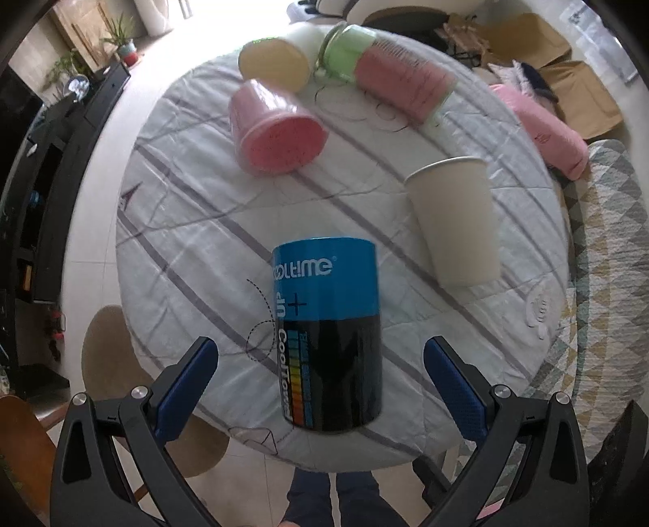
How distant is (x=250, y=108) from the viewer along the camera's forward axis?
149mm

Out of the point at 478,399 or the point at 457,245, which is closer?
the point at 478,399

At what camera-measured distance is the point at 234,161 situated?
7.65 inches

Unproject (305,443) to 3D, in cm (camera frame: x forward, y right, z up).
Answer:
(16.4, -1.1, -14.2)

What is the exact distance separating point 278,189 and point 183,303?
0.386ft

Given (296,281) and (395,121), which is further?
(395,121)

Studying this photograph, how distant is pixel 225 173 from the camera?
19.2 cm

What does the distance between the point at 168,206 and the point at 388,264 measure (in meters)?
0.192

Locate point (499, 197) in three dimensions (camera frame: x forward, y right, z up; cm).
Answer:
(21.3, 19.7, 7.6)

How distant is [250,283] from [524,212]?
30.1 centimetres

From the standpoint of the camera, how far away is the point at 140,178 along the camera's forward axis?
187 mm

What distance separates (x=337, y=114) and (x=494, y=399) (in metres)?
0.249

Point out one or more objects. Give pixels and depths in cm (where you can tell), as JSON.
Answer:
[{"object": "wooden chair", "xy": [106, 357]}, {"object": "round quilted table", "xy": [195, 251], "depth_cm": 17.9}, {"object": "yellow-cream cup", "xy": [272, 63], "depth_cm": 16.5}, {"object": "pink cup", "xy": [276, 130], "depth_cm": 14.9}, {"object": "cream paper cup", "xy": [454, 227], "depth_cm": 15.1}]

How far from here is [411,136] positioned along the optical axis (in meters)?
0.215

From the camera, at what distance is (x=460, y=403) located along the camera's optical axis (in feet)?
0.236

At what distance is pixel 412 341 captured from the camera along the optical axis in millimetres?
183

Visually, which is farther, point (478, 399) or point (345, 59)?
point (345, 59)

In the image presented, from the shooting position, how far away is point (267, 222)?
0.189 metres
